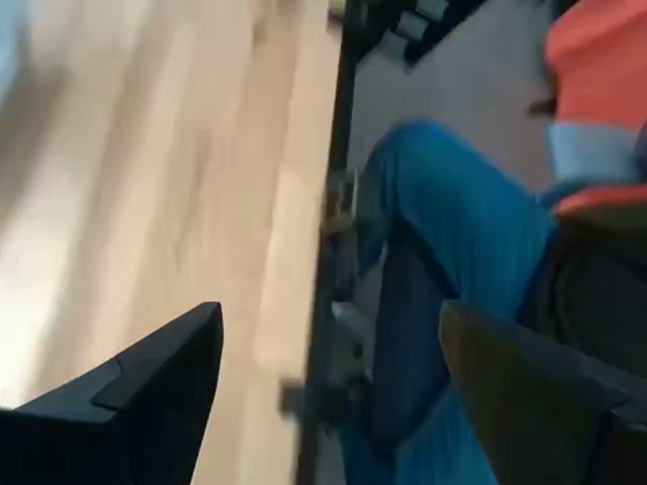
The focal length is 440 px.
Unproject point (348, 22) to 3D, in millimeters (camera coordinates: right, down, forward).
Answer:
(25, -232, 464)

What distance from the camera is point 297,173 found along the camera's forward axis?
38.7cm

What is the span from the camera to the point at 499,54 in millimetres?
2059

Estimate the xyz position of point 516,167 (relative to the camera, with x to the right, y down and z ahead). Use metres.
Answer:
(0.802, -0.312, 1.896)

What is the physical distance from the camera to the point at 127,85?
0.330 m

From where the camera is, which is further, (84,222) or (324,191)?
(324,191)

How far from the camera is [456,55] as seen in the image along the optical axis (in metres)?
1.898

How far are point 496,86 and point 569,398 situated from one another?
2.163 m

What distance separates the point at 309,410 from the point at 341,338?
0.065 meters

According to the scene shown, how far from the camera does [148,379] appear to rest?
63 mm

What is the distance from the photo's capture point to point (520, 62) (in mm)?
2128

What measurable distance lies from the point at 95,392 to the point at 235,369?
268 mm

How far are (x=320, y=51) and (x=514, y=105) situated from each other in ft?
6.006

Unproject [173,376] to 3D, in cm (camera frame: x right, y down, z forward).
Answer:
(-2.5, 2.3, 7.2)

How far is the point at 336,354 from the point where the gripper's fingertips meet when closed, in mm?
259

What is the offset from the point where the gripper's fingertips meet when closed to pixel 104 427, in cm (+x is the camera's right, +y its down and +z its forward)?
(-2.7, 0.2, -6.0)

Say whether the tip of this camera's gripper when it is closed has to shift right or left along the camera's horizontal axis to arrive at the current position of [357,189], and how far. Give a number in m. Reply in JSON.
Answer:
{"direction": "right", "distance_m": 0.026}

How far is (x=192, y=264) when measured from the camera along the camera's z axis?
1.046ft

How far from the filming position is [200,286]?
0.317 meters

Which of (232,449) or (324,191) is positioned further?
(324,191)

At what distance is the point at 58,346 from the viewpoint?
0.262 metres

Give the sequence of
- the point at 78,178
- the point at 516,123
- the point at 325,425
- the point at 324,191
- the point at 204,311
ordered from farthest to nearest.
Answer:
1. the point at 516,123
2. the point at 324,191
3. the point at 325,425
4. the point at 78,178
5. the point at 204,311

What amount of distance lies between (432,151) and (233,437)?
0.583 metres

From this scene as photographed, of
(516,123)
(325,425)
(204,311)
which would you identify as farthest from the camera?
(516,123)

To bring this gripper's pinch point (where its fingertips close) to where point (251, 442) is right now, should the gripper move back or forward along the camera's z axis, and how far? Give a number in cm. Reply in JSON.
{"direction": "forward", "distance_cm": 19.6}

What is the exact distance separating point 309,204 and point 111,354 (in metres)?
0.199
